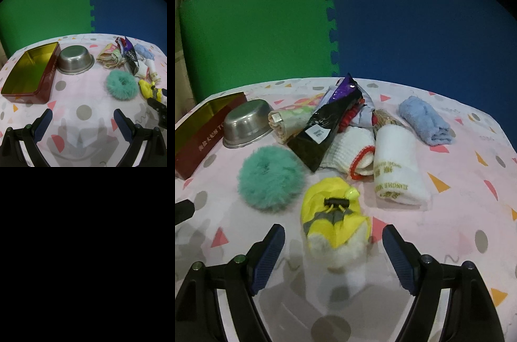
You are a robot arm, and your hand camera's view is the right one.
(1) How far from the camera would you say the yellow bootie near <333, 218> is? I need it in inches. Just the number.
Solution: 4.5
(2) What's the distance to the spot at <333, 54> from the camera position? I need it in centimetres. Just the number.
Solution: 39.4
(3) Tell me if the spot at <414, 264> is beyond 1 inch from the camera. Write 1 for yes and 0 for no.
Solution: 1
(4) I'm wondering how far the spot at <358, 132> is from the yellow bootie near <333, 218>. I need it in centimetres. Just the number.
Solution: 11.2
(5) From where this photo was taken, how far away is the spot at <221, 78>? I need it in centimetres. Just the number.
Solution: 47.4
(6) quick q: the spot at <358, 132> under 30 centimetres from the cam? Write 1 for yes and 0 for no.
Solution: 1
